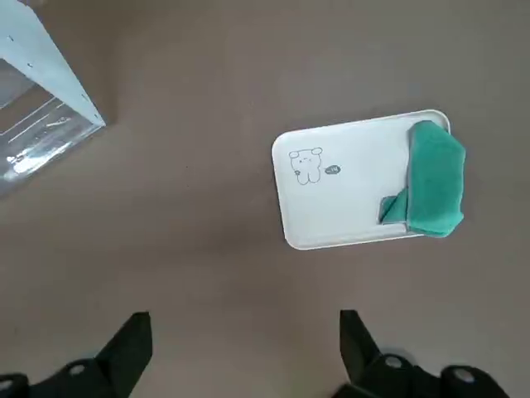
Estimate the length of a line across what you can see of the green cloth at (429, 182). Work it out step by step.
Actual size: about 18.4 cm
Endpoints: (415, 233), (445, 130)
Size in pixels = sqrt((445 - 415)^2 + (233 - 130)^2) = 107 px
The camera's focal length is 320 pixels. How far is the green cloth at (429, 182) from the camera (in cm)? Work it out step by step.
Depth = focal length * actual size / size in pixels = 320 * 18.4 / 107 = 55.0 cm
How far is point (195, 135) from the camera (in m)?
0.59
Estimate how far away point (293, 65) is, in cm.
55.4
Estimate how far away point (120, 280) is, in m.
0.67
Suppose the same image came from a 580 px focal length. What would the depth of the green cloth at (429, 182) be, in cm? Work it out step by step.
Depth = focal length * actual size / size in pixels = 580 * 18.4 / 107 = 99.7 cm
